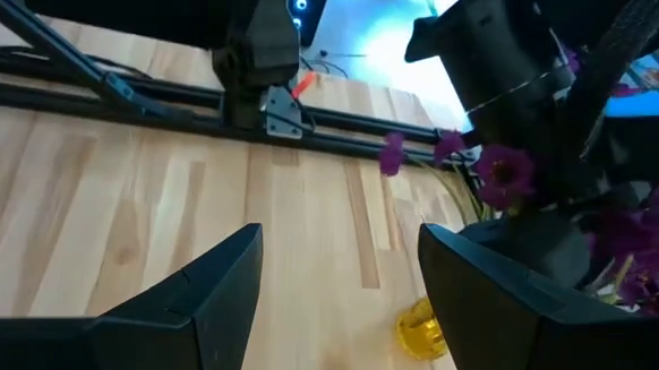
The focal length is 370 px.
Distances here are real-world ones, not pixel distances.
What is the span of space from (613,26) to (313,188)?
0.379 m

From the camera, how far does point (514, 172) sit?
0.653 ft

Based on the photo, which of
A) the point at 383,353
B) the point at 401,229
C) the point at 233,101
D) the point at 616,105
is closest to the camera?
the point at 616,105

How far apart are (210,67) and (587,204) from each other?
533mm

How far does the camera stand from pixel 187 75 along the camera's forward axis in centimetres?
54.2

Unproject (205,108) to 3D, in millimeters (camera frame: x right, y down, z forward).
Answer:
(-174, -108, 508)

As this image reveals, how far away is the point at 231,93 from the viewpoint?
44.9cm

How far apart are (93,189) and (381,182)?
36.8 cm

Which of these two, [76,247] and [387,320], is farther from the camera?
[387,320]

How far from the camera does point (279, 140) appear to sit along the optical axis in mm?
513

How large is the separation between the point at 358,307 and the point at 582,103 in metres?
0.320

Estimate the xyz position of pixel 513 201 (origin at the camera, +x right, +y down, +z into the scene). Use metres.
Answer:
(0.099, 0.009, 0.202)

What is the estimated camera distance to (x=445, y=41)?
207 millimetres

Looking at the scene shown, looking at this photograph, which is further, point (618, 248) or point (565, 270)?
point (618, 248)

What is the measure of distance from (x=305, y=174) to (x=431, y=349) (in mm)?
261

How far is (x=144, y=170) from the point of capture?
1.415 feet

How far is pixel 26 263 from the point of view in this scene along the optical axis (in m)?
0.336

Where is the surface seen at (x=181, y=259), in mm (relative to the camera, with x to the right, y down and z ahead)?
(-157, 79, 387)

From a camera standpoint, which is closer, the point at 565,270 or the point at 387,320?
the point at 565,270

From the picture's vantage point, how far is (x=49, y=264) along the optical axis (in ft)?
1.122

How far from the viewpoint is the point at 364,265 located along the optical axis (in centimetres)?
45.6

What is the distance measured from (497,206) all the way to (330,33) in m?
2.246

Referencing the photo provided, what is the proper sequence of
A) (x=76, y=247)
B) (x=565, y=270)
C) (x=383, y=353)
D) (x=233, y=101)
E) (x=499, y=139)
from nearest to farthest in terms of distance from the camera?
(x=565, y=270) < (x=499, y=139) < (x=76, y=247) < (x=383, y=353) < (x=233, y=101)
